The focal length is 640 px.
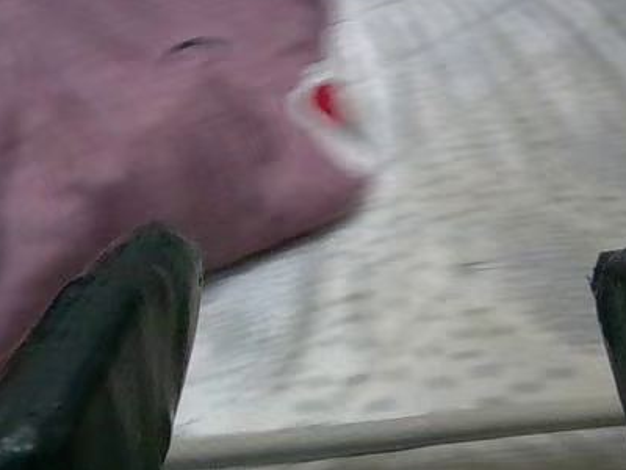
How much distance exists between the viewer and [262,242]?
33.7 centimetres

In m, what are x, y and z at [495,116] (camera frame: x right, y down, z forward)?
(0.134, -0.086, 0.463)

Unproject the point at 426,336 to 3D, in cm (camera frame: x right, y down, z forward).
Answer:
(5.4, 4.8, 30.0)

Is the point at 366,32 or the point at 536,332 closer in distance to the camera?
the point at 536,332

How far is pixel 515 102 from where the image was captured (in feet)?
1.574

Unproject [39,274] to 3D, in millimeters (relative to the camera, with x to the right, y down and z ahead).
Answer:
(-111, 16, 268)

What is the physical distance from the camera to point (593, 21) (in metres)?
0.608

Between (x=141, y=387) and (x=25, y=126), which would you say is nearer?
(x=141, y=387)

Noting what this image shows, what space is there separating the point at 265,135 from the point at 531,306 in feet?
0.544

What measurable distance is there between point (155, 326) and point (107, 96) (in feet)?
0.864

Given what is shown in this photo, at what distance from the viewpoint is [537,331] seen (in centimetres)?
30.1

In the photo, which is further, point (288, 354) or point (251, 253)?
point (251, 253)

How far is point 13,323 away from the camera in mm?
264

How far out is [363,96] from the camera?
19.28 inches

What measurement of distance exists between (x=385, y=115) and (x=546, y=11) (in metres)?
0.278

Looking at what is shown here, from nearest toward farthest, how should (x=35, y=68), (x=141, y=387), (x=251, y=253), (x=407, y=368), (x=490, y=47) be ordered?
1. (x=141, y=387)
2. (x=407, y=368)
3. (x=251, y=253)
4. (x=35, y=68)
5. (x=490, y=47)

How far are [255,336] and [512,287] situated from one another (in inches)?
5.22

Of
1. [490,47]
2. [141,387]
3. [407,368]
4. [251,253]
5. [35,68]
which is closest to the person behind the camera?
[141,387]

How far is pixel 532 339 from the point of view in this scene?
29.7 cm

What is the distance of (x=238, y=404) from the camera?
0.892ft

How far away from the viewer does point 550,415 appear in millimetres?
266

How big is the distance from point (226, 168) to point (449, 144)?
7.09 inches

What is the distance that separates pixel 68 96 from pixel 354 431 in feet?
0.702
